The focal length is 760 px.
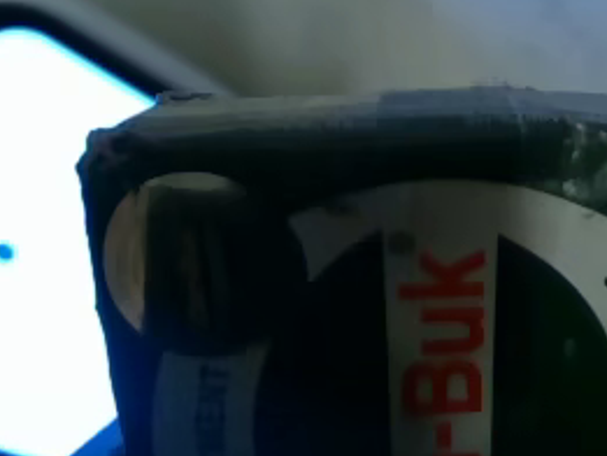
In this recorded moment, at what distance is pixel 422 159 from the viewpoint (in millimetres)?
61

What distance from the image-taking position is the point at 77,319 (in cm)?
14.8

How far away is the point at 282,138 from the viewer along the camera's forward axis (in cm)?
6.3

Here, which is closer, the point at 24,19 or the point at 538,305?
the point at 538,305

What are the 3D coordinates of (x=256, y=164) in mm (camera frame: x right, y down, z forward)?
(-4, -5, 63)

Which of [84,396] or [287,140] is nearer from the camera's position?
[287,140]

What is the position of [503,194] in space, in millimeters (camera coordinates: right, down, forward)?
(17, -3, 61)

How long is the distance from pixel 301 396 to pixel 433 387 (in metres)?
0.012

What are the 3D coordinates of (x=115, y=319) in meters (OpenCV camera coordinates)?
(-0.016, 0.008, 0.070)

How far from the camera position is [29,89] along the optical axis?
0.147m

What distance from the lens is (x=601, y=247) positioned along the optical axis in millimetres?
62

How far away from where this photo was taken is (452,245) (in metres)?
0.063

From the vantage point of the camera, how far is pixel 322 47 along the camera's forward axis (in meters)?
0.214

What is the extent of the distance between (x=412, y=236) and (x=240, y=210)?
1.5 centimetres

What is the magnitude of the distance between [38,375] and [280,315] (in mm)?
90

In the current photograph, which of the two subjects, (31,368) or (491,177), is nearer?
(491,177)

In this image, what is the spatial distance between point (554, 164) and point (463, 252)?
0.035 ft

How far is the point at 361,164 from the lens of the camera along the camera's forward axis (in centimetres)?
6.2

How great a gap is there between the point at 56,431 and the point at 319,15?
12.3 cm

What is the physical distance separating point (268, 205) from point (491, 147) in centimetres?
1.9

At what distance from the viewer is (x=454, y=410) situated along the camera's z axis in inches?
2.69
